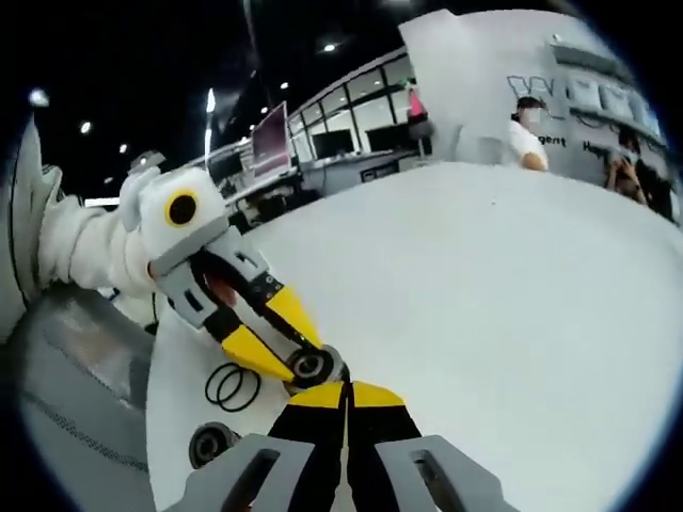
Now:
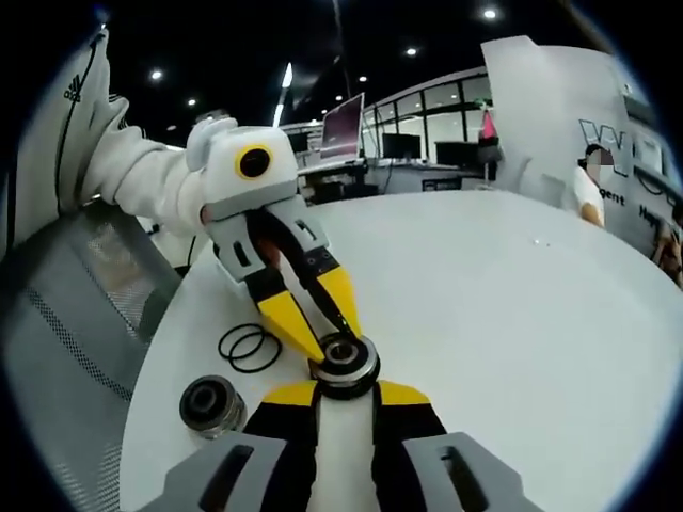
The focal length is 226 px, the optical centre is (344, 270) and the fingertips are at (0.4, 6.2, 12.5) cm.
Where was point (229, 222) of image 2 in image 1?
[176, 272]
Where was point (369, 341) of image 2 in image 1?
[332, 348]
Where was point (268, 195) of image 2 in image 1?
[203, 236]
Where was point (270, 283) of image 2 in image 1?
[226, 321]
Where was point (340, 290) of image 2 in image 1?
[291, 309]
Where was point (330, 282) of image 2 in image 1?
[279, 304]
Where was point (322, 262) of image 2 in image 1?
[268, 288]
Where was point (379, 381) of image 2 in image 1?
[352, 383]
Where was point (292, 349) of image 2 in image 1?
[268, 376]
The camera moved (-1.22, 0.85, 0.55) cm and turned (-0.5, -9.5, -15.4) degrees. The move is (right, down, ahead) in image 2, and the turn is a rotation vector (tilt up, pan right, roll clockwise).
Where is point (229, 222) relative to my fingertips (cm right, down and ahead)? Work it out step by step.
Same point in image 1: (176, 272)
Lens distortion: too large to triangulate
Depth ≈ 14.5 cm
Right of the camera ≈ -8.2 cm
Down from the camera ≈ -3.5 cm
Offset = (right, down, depth) − fingertips = (-8.2, -3.5, 14.5) − (0.4, 6.2, 12.5) = (-8.6, -9.7, 2.0) cm
Would the fingertips close on that exact spot? no
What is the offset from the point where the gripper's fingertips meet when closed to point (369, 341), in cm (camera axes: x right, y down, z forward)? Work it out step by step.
Same point in image 1: (332, 348)
Lens distortion: too large to triangulate
Depth ≈ 13.7 cm
Right of the camera ≈ 1.6 cm
Down from the camera ≈ 4.5 cm
Offset = (right, down, depth) − fingertips = (1.6, 4.5, 13.7) − (0.4, 6.2, 12.5) = (1.2, -1.7, 1.2) cm
Would the fingertips close on that exact spot? maybe
